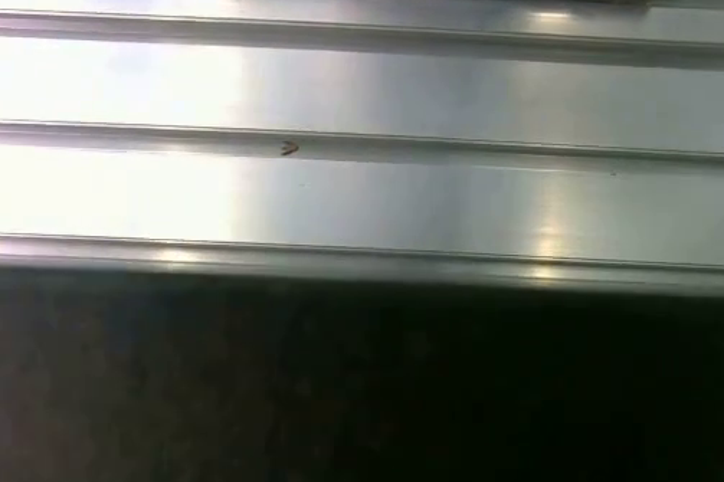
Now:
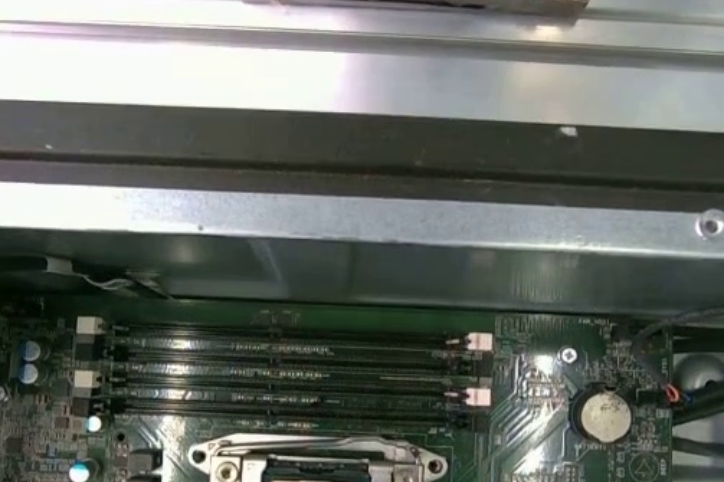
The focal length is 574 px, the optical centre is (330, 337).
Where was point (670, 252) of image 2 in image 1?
out of view
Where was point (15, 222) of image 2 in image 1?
out of view
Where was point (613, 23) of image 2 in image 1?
[697, 14]
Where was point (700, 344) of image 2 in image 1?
out of view
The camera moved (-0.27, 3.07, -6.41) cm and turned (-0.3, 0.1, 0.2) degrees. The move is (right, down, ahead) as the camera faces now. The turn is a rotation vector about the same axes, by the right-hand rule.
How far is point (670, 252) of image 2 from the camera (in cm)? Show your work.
Match in image 1: out of view, so can't triangulate
Estimated depth ≈ 8.3 cm
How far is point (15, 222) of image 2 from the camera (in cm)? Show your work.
Match in image 1: out of view, so can't triangulate
Estimated depth ≈ 8.2 cm
